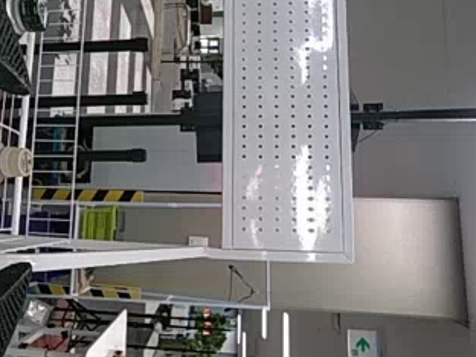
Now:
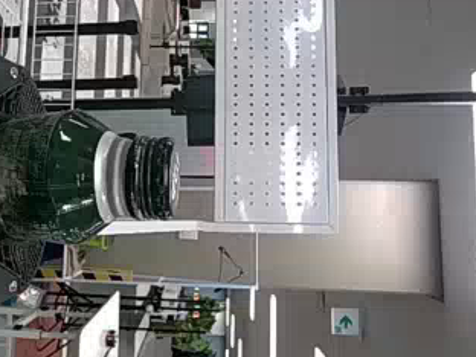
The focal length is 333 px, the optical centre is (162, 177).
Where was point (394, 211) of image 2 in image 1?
[412, 230]
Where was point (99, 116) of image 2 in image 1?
[109, 132]
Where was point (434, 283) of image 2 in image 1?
[458, 307]
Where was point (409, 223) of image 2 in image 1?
[429, 243]
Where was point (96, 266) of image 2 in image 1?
[104, 282]
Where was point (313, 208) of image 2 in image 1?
[326, 235]
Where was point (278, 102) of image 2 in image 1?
[288, 123]
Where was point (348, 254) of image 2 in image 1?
[364, 274]
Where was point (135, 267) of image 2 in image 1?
[143, 285]
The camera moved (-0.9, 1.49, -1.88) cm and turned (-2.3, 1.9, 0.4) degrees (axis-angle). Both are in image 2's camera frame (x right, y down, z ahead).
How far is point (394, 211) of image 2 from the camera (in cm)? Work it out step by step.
In image 1: (412, 230)
Lens distortion: small
Without the rotation = (412, 230) rotated by (2.3, -1.9, -0.4) degrees = (394, 214)
Disparity in y = 214 - 211 = 3 px, too small to triangulate
Depth by eye ≈ 201.4 cm
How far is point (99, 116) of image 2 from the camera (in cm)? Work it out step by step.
In image 1: (109, 132)
Lens distortion: small
Without the rotation = (109, 132) rotated by (2.3, -1.9, -0.4) degrees = (97, 118)
Disparity in x = 97 - 99 = -2 px, too small to triangulate
Depth by eye ≈ 236.1 cm
